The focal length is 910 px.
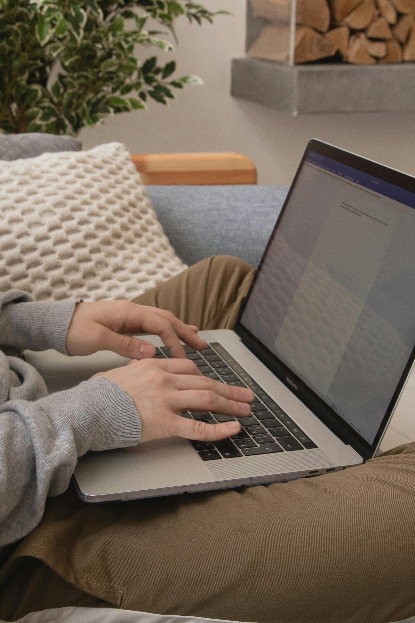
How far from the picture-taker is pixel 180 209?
173cm

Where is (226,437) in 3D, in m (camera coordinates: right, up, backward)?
(0.02, -0.13, -0.94)

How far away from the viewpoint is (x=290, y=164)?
10.3ft

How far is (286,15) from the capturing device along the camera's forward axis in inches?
103

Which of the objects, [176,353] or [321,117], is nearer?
[176,353]

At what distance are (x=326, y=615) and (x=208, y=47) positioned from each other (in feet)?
7.78

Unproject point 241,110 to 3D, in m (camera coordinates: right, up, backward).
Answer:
(0.11, 0.67, -3.01)

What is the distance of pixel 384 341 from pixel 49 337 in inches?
16.5

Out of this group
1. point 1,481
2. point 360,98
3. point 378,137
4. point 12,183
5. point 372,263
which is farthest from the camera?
point 378,137

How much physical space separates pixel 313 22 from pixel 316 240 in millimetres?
1655

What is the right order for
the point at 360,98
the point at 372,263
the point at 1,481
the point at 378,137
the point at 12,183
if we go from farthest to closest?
the point at 378,137 > the point at 360,98 > the point at 12,183 > the point at 372,263 > the point at 1,481

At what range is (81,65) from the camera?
7.57 feet

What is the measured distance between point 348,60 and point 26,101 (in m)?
0.99

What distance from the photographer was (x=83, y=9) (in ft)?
6.87

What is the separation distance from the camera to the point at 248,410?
0.95 metres

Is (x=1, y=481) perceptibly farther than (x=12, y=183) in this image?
No

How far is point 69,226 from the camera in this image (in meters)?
1.43

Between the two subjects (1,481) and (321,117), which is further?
(321,117)

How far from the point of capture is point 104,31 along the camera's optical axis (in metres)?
2.24

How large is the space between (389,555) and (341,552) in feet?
0.13

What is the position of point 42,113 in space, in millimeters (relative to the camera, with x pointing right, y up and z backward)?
(-428, 512, -2314)

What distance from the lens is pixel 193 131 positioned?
2983 mm

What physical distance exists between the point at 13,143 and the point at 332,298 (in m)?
0.82
